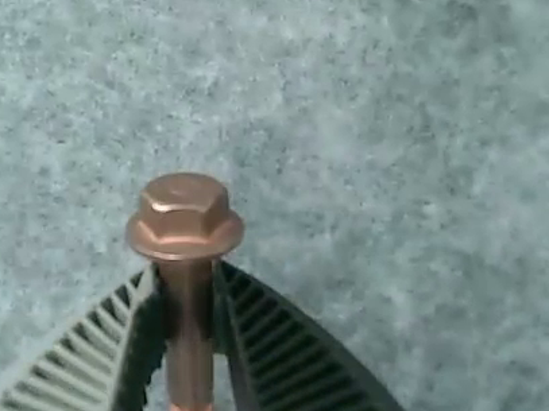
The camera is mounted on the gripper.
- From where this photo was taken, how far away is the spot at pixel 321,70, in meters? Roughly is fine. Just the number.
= 0.17
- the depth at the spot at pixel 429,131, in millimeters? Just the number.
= 174
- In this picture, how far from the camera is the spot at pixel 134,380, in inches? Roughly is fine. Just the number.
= 4
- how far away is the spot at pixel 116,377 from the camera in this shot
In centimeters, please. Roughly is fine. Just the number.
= 9
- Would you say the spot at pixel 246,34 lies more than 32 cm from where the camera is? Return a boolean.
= false
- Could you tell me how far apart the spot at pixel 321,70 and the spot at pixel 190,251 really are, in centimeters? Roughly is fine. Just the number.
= 8
